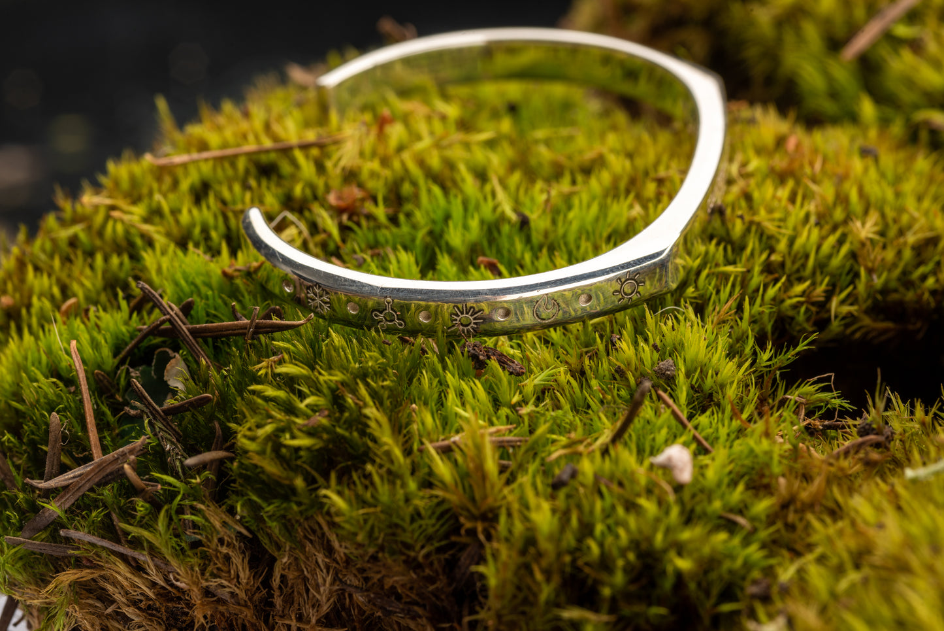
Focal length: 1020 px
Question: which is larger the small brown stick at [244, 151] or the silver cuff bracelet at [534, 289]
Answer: silver cuff bracelet

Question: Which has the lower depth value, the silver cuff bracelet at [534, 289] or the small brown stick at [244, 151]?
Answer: silver cuff bracelet

